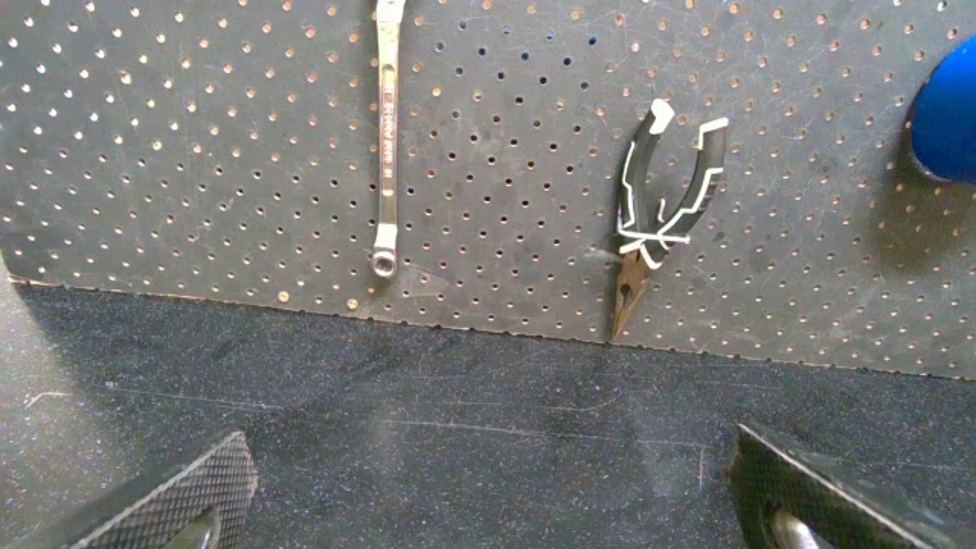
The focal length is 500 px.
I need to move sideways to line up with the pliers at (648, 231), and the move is 4 in right.
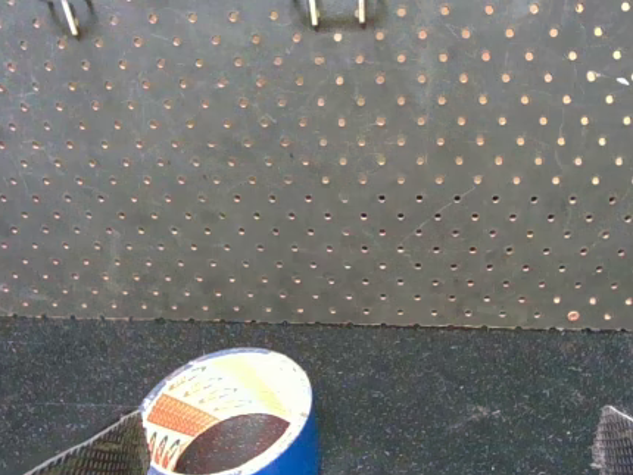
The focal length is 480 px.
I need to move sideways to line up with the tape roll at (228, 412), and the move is 4 in left.
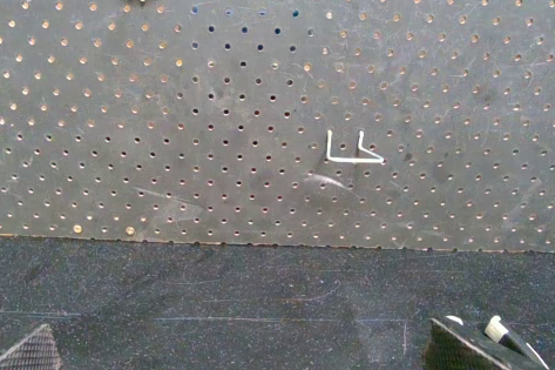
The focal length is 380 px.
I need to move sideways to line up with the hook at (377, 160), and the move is 4 in right.
